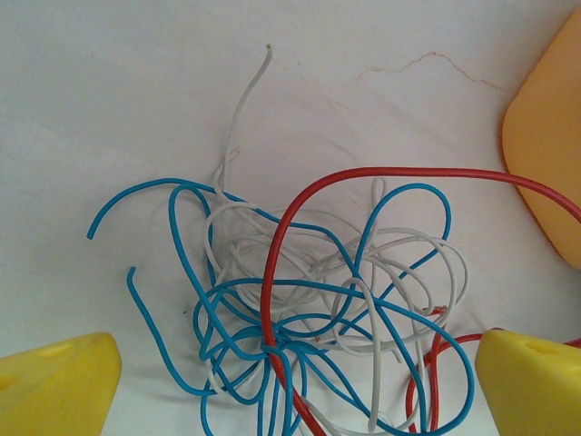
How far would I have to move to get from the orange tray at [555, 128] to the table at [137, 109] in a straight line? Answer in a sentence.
The actual distance between the orange tray at [555, 128] and the table at [137, 109] is close to 0.212 meters.
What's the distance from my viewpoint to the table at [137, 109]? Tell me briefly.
The table at [137, 109] is at a depth of 0.132 meters.
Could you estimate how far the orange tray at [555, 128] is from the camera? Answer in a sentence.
The orange tray at [555, 128] lies at roughly 0.194 meters from the camera.
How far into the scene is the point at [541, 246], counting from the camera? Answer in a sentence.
Along the camera's viewing axis, the point at [541, 246] is 0.244 meters out.
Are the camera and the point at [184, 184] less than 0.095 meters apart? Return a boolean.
false
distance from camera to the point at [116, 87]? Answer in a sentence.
The point at [116, 87] lies at roughly 0.129 meters from the camera.
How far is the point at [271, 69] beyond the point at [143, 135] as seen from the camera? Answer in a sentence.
The point at [271, 69] sits deeper in the scene than the point at [143, 135], by 0.028 meters.
